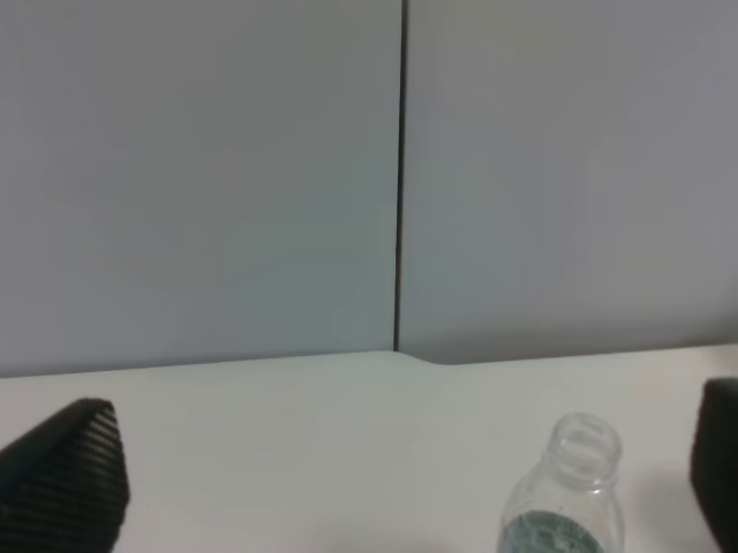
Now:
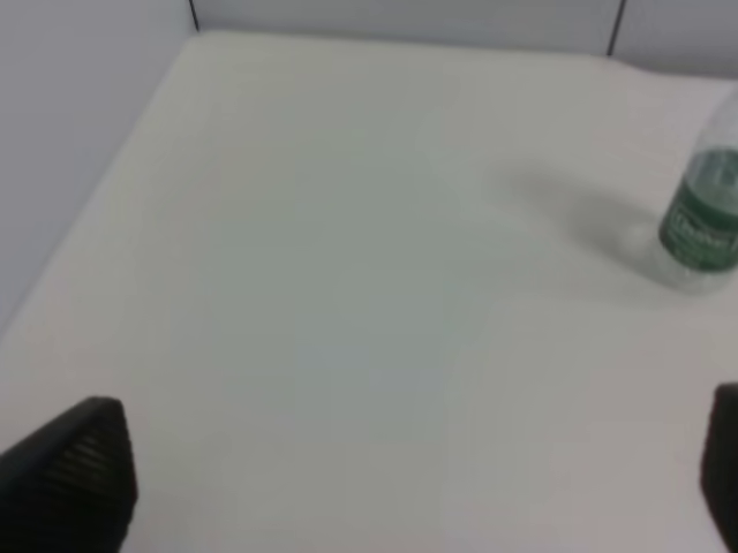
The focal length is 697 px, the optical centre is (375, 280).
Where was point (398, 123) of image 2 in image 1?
[158, 470]
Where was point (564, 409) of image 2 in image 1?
out of view
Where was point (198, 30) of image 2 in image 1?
out of view
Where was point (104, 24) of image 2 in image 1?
out of view
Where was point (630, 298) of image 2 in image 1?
out of view
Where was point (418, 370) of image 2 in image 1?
out of view
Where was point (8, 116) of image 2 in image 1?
out of view
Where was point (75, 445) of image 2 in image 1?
on the gripper
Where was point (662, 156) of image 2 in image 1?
[475, 464]
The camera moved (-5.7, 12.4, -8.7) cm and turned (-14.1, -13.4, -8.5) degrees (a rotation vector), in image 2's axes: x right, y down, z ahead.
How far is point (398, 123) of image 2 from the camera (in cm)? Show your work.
In image 1: (158, 470)
Lens distortion: small
With the camera's turn undone = (158, 470) rotated by (14.1, 13.4, 8.5) degrees = (320, 270)
Shift in y = 270 − 123 = 147 px
Pixels from centre = 270 − 280 = -10 px
Depth = (focal length × move down − pixels from centre × move ahead) / shift = (697 × 12.4 − (-10) × (-8.7)) / 147 = (8642.8 − 87) / 147 = 8555.8 / 147 = 58.2 cm
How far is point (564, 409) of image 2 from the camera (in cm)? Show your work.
In image 1: out of view, so can't triangulate
Depth by eye ≈ 40.0 cm
